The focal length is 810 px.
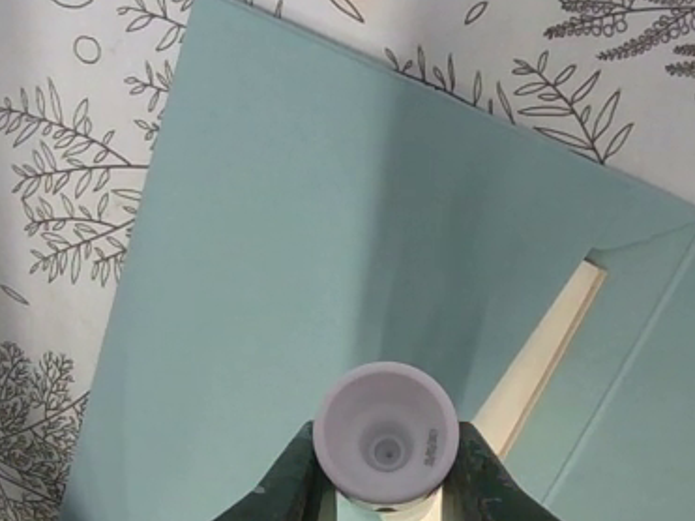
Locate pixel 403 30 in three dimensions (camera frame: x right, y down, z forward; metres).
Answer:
(0.011, -0.044, 0.160)

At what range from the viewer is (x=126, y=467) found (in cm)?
20.6

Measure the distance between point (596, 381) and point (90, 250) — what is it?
0.390 ft

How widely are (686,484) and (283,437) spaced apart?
3.54 inches

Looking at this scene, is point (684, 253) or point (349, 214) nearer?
point (684, 253)

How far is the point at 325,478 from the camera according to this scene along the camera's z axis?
11.7 cm

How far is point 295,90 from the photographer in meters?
0.169

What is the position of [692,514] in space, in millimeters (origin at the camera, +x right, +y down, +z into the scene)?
(72, 53, 161)

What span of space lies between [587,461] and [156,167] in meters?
0.113

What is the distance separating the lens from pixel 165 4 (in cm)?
17.5

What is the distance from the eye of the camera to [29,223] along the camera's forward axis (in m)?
0.199

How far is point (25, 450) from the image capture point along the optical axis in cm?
21.7

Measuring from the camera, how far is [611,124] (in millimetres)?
151

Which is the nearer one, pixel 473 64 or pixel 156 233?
pixel 473 64

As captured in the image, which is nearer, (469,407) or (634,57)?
(634,57)

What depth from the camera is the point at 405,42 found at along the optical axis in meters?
0.160

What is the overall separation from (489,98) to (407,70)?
0.056ft

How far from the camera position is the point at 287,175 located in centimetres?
17.4

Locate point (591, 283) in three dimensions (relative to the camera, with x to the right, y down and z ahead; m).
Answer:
(0.048, 0.005, 0.158)

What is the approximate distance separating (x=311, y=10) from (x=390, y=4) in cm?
1.6

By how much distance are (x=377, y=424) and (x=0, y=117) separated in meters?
0.131
